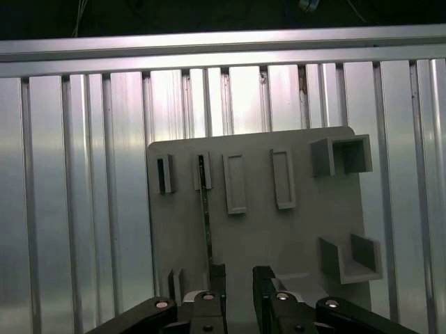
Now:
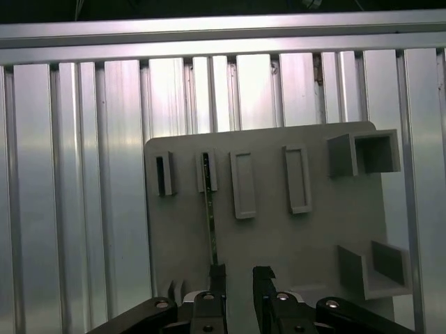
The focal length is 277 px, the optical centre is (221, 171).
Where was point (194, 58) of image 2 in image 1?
[191, 70]
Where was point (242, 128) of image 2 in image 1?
[234, 132]
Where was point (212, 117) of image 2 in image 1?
[207, 123]
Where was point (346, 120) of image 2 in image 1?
[328, 125]
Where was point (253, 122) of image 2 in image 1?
[244, 126]
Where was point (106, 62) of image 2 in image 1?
[112, 74]
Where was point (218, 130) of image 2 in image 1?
[212, 134]
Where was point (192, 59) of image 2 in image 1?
[189, 70]
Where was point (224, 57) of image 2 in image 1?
[218, 69]
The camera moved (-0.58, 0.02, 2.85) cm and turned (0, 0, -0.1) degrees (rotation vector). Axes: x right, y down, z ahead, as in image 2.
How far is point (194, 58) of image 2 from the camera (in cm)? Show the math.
Same point in image 1: (191, 70)
Lens distortion: small
Without the rotation = (191, 70) rotated by (0, 0, 0.1) degrees = (191, 70)
Disparity in y = 70 − 58 = 12 px
Pixels from centre = 70 − 171 = -101 px
Depth = (focal length × move down − pixels from centre × move ahead) ÷ disparity = (277 × 0.02 − (-101) × 2.85) ÷ 12 = (5.54 − (-287.85)) ÷ 12 = 293.39 ÷ 12 = 24.4 cm
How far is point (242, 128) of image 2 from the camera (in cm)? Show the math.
Same point in image 1: (234, 132)
Lens distortion: small
Without the rotation = (234, 132) rotated by (0, 0, 0.1) degrees = (234, 132)
Disparity in x = 234 − 242 = -8 px, too small to triangulate
Estimated depth ≈ 25.0 cm
